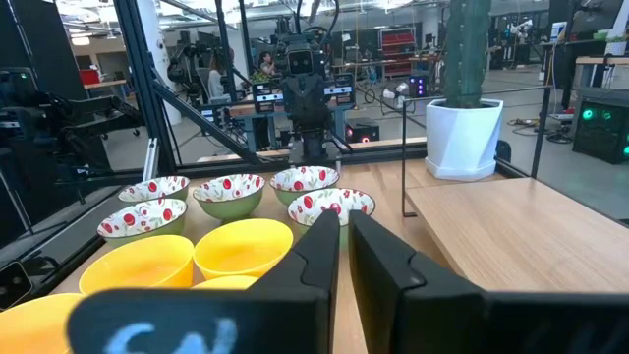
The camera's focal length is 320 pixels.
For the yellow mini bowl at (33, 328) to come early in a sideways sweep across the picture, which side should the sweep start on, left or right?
Left
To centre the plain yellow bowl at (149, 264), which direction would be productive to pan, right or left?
Left
